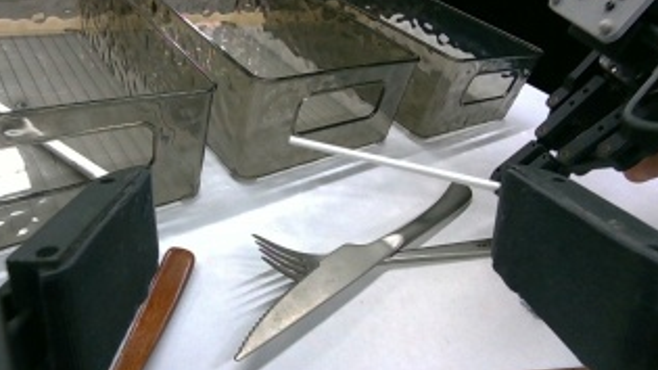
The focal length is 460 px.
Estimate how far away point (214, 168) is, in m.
0.31
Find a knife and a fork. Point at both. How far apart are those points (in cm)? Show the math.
Knife: pixel (354, 258), depth ≈ 25.2 cm
Fork: pixel (295, 262), depth ≈ 24.9 cm
Difference across the image ≈ 3.3 cm
Depth difference = 25.2 − 24.9 = 0.3 cm
Straight-line distance = √(difference across the image² + depth difference²) = √(3.3² + 0.3²) = 3.3 cm
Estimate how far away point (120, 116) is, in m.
0.21
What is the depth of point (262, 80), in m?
0.26
